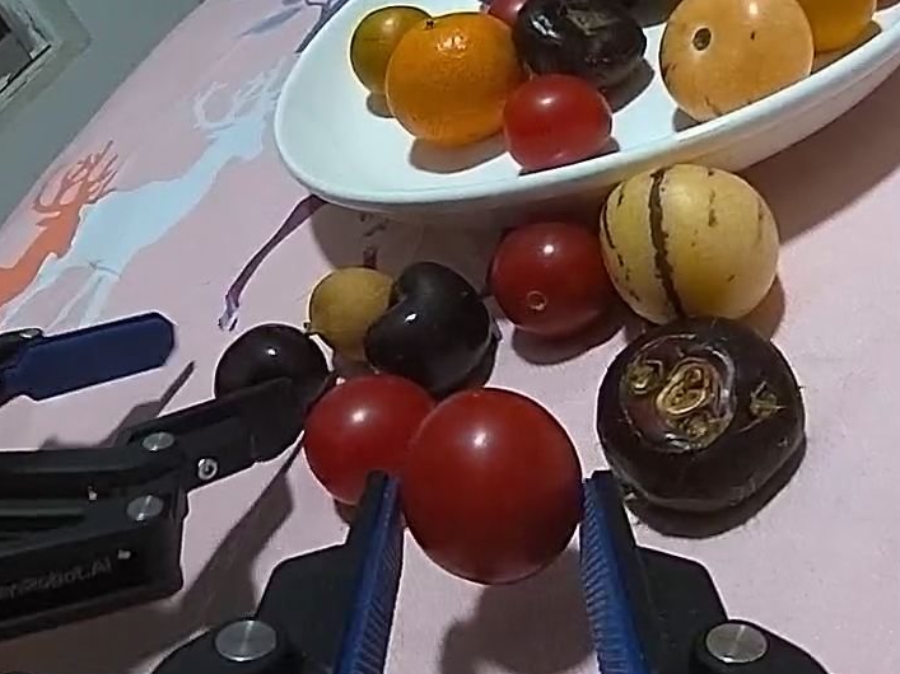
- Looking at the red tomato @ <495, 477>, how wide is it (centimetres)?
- 2.8 cm.
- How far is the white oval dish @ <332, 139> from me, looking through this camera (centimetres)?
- 28.1 cm.
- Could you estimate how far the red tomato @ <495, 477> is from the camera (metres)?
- 0.113 m.
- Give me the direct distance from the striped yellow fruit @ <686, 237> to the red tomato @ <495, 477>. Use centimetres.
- 6.6 cm.
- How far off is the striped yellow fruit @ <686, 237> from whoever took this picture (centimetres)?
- 15.1 cm.
